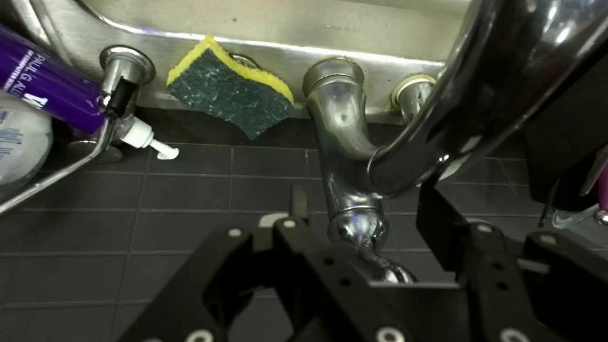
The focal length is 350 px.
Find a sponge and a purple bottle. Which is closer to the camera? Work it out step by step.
Sponge: at (235, 91), depth ≈ 32.6 cm
Purple bottle: at (39, 79), depth ≈ 28.3 cm
Comparison: 28.3 < 32.6
Closer to the camera: purple bottle
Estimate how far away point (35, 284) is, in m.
0.367
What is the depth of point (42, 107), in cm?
29.6
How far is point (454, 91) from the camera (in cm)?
13.0
